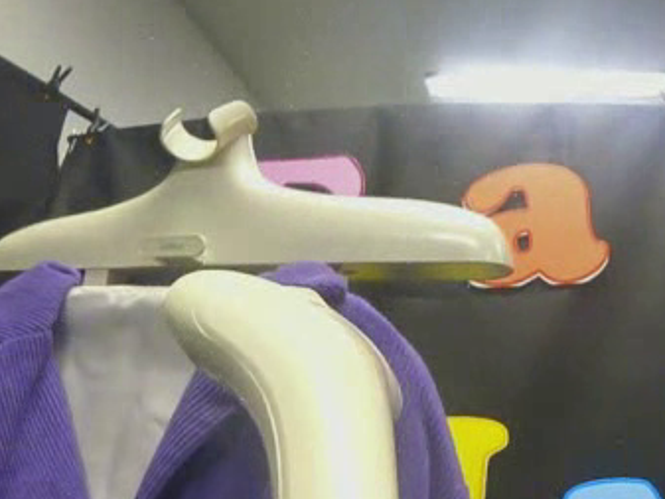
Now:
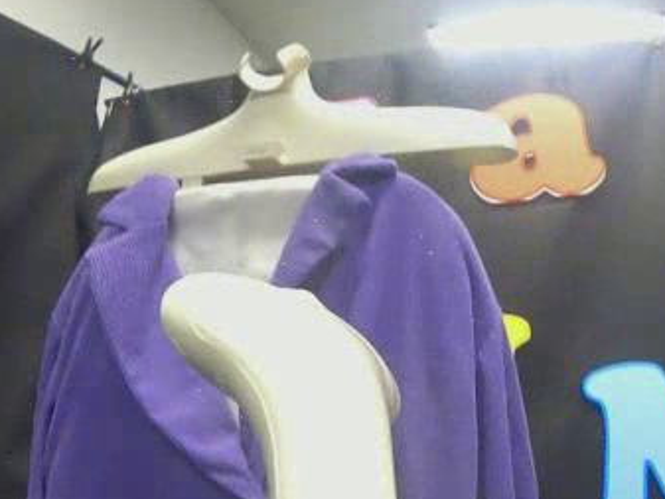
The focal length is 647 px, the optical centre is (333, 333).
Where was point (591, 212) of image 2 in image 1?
[590, 303]
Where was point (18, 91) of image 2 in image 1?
out of view
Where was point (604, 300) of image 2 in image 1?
[596, 405]
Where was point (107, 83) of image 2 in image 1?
[73, 117]
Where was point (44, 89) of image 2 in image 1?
[2, 121]
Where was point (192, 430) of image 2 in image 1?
out of view
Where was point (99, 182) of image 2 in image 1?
out of view
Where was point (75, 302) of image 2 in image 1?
out of view
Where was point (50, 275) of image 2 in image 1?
out of view
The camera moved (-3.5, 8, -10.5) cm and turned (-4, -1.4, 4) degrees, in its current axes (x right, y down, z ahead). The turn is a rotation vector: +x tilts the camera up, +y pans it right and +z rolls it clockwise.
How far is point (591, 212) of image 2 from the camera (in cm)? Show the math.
In image 1: (590, 303)
Lens distortion: too large to triangulate
Estimated depth ≈ 97.0 cm
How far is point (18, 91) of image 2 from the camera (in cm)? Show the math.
In image 1: out of view, so can't triangulate
Estimated depth ≈ 111.1 cm
